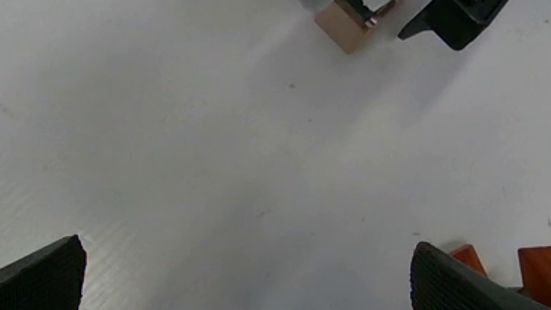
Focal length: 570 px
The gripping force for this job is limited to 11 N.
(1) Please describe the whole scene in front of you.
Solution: I see a light grey surface with a few dark specks, mostly empty in the middle. A tan block sits near the top beside a black object, and reddish-brown pieces are at the lower right. Dark ridged gripper fingers reach in from the bottom corners.
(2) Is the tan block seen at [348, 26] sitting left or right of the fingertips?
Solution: Right.
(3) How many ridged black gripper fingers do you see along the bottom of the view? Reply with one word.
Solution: Two
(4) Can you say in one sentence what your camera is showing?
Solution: A mostly bare, pale surface is in view, with a few small tan and reddish-brown pieces and some black parts near the edges.
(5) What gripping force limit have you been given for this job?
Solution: 11 N
